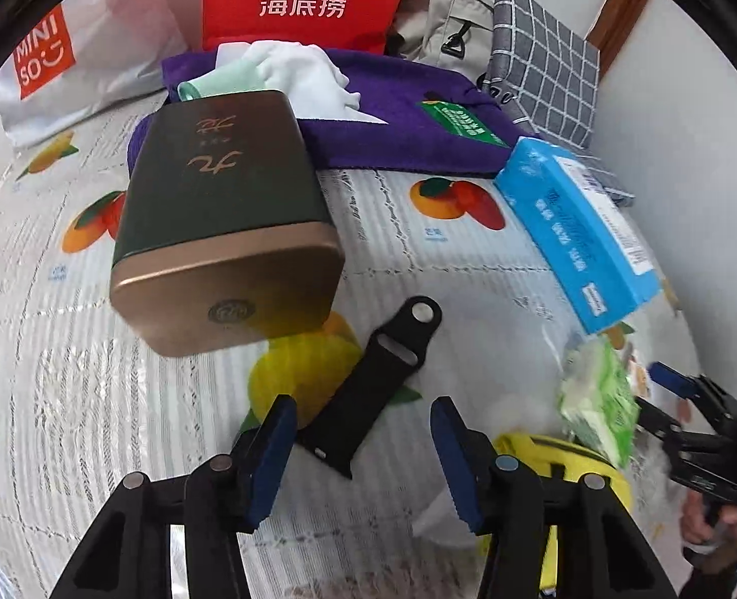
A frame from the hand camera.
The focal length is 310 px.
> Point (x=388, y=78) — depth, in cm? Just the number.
31.9
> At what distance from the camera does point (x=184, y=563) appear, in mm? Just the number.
75
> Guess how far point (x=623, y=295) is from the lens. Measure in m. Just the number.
0.159
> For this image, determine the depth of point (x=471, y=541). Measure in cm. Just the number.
10.8
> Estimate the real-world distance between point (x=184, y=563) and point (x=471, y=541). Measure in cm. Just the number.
13.0
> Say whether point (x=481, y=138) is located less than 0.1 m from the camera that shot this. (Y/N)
N
